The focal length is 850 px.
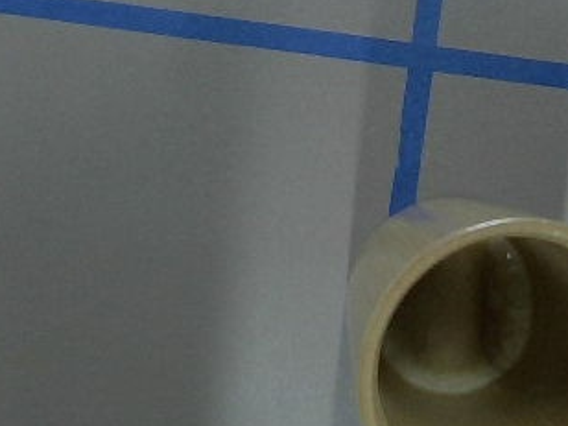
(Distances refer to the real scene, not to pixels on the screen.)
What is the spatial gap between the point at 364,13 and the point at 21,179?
149 mm

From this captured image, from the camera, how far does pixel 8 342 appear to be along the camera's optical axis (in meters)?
0.348

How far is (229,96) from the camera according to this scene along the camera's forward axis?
33.6 cm

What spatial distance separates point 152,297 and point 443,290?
114 millimetres

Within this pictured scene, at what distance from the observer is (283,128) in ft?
1.103

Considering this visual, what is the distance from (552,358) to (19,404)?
20.4 cm

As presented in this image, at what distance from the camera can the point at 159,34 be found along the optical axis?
0.335 meters

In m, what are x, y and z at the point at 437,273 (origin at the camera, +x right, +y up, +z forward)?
(0.059, -0.024, 0.329)

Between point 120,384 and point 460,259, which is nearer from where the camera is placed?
point 460,259

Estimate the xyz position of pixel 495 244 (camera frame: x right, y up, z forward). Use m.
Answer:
(0.081, -0.012, 0.323)

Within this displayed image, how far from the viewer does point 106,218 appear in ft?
1.123

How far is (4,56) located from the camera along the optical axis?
339 millimetres

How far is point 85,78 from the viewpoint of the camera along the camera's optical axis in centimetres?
33.8

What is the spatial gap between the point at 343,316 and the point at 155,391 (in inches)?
3.11

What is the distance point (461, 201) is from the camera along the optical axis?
325 millimetres
